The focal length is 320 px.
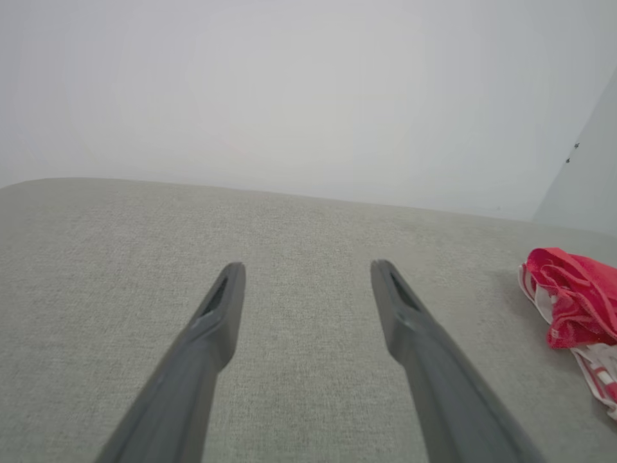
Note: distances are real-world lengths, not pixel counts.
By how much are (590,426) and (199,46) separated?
2.187ft

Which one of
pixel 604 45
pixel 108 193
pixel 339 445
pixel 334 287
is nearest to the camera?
pixel 339 445

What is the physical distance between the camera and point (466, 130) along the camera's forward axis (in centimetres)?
65.4

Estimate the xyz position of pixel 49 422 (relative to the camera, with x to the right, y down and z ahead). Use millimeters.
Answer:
(-148, 109, 177)

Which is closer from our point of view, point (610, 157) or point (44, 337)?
point (44, 337)

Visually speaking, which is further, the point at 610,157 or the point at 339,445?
the point at 610,157

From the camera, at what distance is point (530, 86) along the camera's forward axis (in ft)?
2.022

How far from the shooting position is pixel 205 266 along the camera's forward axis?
0.985ft

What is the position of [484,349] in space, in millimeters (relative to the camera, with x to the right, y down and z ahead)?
(145, 97, 260)

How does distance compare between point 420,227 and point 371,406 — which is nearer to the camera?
point 371,406

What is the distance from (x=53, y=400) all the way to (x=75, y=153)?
0.559 m

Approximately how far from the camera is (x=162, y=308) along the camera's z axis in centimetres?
25.3

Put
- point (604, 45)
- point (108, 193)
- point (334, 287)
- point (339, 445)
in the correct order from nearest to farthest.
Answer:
point (339, 445) < point (334, 287) < point (108, 193) < point (604, 45)

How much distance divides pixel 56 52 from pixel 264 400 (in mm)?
639

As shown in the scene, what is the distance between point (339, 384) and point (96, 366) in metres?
0.161

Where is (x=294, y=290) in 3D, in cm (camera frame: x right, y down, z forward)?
(-1.3, 5.2, 28.6)

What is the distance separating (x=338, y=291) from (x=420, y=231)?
0.188 metres

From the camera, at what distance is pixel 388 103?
0.606m

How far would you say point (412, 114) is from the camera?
0.623 metres

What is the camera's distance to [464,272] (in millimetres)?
346

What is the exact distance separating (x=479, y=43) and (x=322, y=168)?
37.1 centimetres

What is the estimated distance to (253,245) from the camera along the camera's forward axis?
0.338 m

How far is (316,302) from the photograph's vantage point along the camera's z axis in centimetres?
27.7
